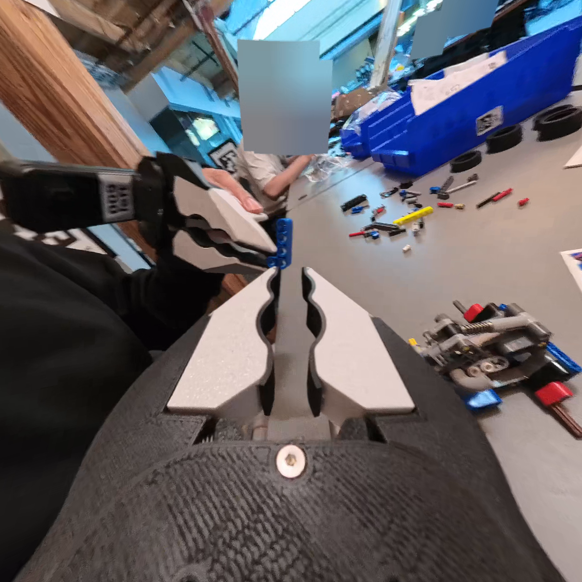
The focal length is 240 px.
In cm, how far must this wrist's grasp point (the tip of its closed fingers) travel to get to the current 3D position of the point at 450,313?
15.9

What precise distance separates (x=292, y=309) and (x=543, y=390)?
0.255 m

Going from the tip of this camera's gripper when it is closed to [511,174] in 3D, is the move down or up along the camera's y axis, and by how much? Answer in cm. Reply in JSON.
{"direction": "up", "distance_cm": 14.2}

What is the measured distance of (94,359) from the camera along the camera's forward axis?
0.254m

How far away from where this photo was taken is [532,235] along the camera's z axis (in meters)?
0.236

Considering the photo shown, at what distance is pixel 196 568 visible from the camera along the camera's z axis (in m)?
0.038

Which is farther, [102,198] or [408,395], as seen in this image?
[102,198]

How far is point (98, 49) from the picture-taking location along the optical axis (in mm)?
3362

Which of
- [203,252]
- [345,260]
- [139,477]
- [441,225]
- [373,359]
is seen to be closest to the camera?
[139,477]

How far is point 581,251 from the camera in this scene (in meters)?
0.199

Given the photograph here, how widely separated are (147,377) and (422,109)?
73.7 centimetres

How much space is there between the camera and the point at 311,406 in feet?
0.633

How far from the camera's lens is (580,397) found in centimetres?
13.6

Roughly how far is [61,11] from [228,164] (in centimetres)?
284.9

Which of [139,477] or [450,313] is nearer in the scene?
[139,477]

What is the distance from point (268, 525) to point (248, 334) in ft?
0.170

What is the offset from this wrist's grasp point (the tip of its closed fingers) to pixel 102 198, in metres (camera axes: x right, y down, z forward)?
(-0.152, -0.060, 0.045)

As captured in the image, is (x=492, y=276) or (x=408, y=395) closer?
(x=408, y=395)

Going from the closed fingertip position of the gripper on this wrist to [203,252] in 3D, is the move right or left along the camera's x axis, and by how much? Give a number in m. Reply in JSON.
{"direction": "left", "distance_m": 0.067}

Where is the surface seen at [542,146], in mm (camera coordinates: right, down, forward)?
(356, -205, 346)

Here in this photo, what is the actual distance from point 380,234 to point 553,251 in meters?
0.200

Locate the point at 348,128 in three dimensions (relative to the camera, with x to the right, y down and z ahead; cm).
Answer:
(20.1, -56.7, 85.3)

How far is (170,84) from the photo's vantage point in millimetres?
4295

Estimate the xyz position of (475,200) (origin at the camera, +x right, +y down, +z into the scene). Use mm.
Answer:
(248, -122, 328)

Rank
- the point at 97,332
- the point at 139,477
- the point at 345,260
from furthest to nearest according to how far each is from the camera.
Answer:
the point at 345,260 > the point at 97,332 > the point at 139,477

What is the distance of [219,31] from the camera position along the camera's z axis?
151.83 inches

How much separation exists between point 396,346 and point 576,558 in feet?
0.410
